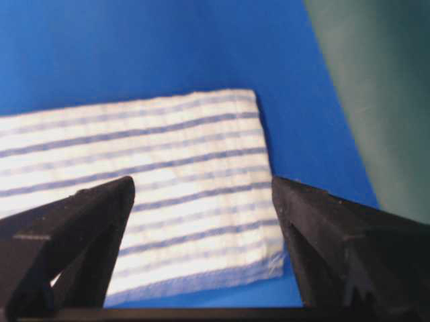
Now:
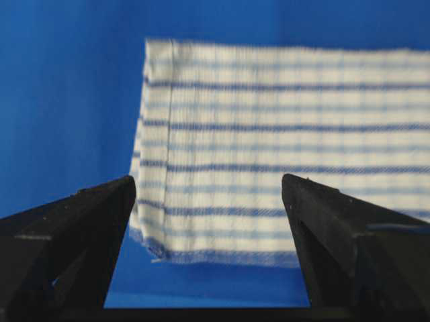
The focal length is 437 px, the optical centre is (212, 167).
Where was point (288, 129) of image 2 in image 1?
out of view
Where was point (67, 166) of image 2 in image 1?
out of view
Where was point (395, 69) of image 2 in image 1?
out of view
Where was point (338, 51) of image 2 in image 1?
out of view
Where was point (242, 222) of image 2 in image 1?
out of view
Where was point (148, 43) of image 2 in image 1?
out of view
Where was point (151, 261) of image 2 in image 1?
out of view
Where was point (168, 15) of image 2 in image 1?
out of view
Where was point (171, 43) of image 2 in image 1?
out of view
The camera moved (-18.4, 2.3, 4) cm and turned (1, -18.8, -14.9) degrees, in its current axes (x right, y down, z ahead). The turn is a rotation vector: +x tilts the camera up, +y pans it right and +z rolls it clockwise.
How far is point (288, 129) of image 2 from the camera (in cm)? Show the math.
Same point in image 1: out of view, so can't triangulate
Depth: about 27.5 cm
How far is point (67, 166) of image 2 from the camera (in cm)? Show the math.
Same point in image 1: out of view, so can't triangulate
Depth: about 27.6 cm
